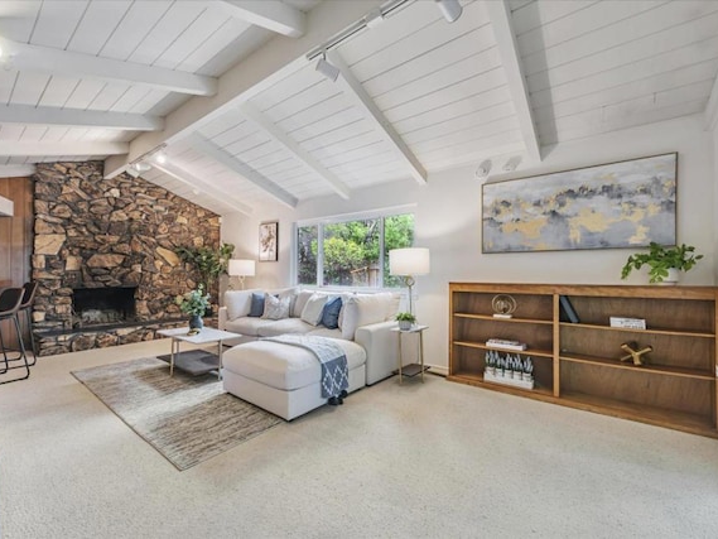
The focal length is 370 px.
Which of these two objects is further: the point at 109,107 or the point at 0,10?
the point at 109,107

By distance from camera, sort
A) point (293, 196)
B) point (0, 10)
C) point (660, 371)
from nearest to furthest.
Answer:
point (0, 10)
point (660, 371)
point (293, 196)

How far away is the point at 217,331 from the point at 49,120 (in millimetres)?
2583

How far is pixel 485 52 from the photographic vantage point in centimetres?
264

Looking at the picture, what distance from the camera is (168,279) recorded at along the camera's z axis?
6.42 m

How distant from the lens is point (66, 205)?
17.4 ft

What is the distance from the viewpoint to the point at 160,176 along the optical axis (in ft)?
19.7

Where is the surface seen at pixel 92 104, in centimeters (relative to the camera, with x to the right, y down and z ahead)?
(-250, -155, 337)

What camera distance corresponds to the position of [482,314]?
3.89m

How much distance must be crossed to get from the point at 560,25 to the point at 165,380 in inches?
175

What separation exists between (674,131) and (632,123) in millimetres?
292

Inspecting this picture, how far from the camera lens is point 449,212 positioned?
4.16 m

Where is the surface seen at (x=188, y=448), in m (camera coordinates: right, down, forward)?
(-1.11, 1.16, 2.36)

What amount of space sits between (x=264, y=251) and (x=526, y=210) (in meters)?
4.32

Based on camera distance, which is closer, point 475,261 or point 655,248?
point 655,248

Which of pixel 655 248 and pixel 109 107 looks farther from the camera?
pixel 109 107

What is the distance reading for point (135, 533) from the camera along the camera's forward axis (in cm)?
162

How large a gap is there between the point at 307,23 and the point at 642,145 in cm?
284

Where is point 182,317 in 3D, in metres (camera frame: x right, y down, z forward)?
(-3.11, 0.84, 6.36)

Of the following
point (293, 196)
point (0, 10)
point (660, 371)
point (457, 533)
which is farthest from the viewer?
point (293, 196)

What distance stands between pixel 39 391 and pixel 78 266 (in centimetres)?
272

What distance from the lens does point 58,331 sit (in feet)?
16.7

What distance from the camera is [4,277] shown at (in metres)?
4.82
